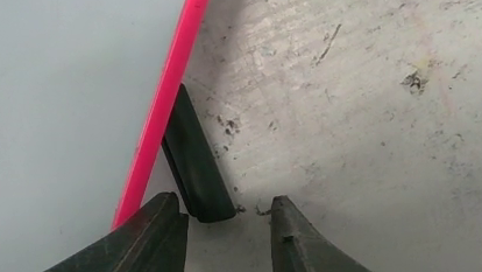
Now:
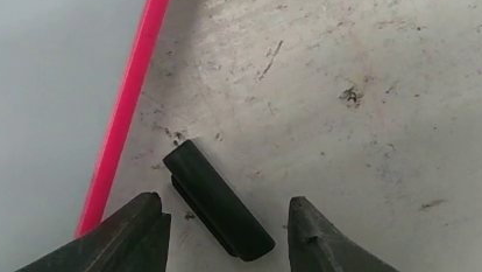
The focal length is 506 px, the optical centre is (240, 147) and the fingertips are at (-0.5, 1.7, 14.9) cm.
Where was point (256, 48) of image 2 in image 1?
[313, 32]
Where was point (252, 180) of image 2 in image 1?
[307, 172]
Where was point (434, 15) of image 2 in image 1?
out of view
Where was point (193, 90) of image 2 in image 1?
[247, 76]
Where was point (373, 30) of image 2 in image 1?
[438, 12]
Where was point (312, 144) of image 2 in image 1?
[372, 133]
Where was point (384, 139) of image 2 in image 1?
[451, 129]
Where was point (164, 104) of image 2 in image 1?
[217, 91]
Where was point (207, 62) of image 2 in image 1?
[262, 47]
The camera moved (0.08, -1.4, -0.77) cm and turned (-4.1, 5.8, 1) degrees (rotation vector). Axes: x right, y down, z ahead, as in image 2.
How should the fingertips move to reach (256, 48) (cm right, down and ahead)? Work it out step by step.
In image 1: (313, 32)
Lens distortion: small
Corrected for the turn = (313, 32) rotated by (4.1, -5.8, -1) degrees = (260, -6)
Shift in y = -6 - 48 = -54 px
Pixels from centre = -6 - 147 = -153 px
Depth = (focal length * move down - pixels from centre * move ahead) / shift = (506 * (-1.4) - (-153) * (-0.77)) / (-54) = (-708.4 - 117.81) / (-54) = -826.21 / (-54) = 15.3 cm
Right of the camera = (x - centre x) * depth / focal length = (256 - 240) * 15.3 / 506 = 0.5 cm
Down from the camera = (y - centre y) * depth / focal length = (48 - 147) * 15.3 / 506 = -3.0 cm
From the fingertips = (right, down, depth) - fingertips = (0.5, -3.0, 15.3) - (-0.5, 1.7, 14.9) = (1.0, -4.7, 0.4) cm
Between the fingers? no
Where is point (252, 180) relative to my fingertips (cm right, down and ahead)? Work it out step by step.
In image 1: (307, 172)
Lens distortion: small
Corrected for the turn = (307, 172) rotated by (4.1, -5.8, -1) degrees = (255, 135)
Shift in y = 135 - 180 = -45 px
Pixels from centre = 135 - 147 = -12 px
Depth = (focal length * move down - pixels from centre * move ahead) / shift = (506 * (-1.4) - (-12) * (-0.77)) / (-45) = (-708.4 - 9.24) / (-45) = -717.64 / (-45) = 15.9 cm
Right of the camera = (x - centre x) * depth / focal length = (252 - 240) * 15.9 / 506 = 0.4 cm
Down from the camera = (y - centre y) * depth / focal length = (180 - 147) * 15.9 / 506 = 1.0 cm
From the fingertips = (right, down, depth) - fingertips = (0.4, 1.0, 15.9) - (-0.5, 1.7, 14.9) = (0.9, -0.7, 1.0) cm
Between the fingers? maybe
